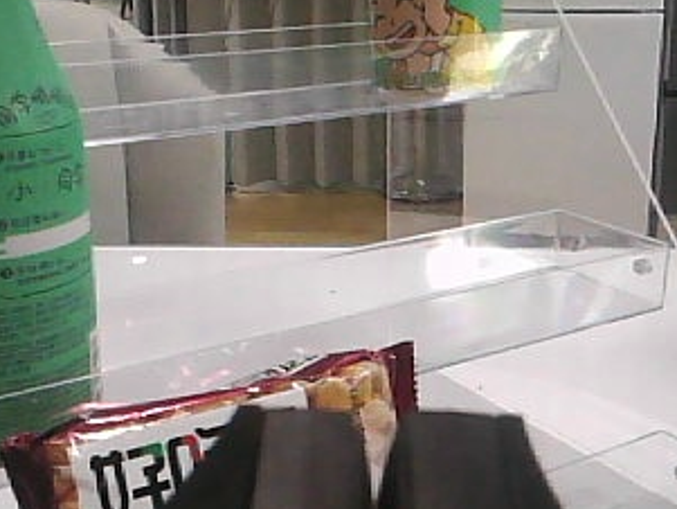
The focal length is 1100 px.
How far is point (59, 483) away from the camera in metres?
0.33

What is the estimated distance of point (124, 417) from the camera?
13.51 inches

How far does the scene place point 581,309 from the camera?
48.7cm

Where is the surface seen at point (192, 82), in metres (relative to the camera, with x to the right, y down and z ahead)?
(-0.060, -0.070, 0.453)

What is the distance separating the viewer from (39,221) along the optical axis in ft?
1.16

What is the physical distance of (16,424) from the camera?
0.36 meters

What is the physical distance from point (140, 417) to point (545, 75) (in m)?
0.29

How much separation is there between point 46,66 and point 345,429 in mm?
272

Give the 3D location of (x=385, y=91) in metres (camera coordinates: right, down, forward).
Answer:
(0.022, -0.076, 0.513)

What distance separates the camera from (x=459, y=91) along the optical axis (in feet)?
1.71

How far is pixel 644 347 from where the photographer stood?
2.392ft

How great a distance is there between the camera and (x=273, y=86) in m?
0.47

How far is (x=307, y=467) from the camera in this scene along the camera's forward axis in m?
0.10

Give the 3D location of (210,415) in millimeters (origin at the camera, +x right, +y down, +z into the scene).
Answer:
(-41, 51, 354)
